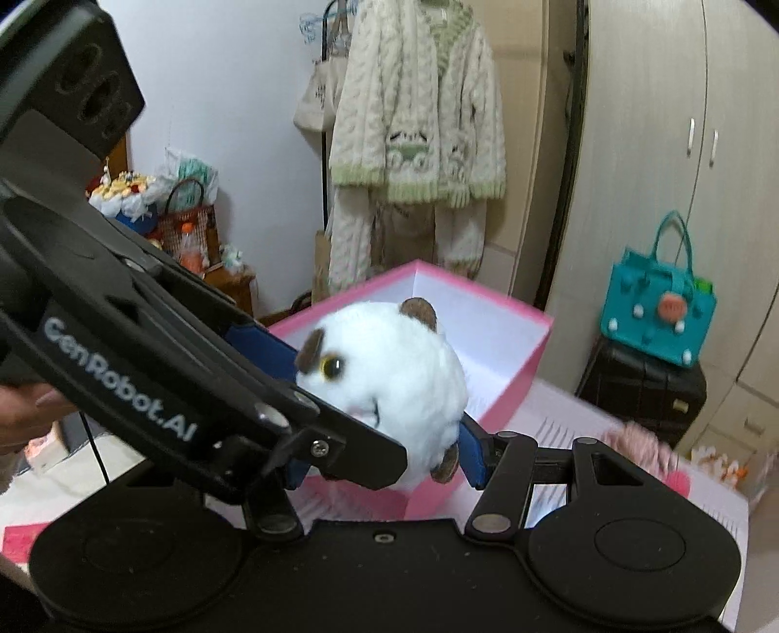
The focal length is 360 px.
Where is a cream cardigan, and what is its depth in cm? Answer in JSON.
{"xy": [417, 133], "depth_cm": 80.9}
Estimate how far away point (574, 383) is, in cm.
108.8
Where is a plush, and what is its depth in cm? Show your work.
Position in the image: (380, 361)
Edges: (335, 312), (457, 447)
Size in the image = √((457 − 335)² + (447 − 312)²) = 182 px
Actual size ≈ 6.8 cm
Distance = focal length × actual size ÷ size in the image = 360 × 6.8 ÷ 182 = 13.5 cm
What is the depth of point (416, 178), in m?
0.870
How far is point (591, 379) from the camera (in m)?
0.820
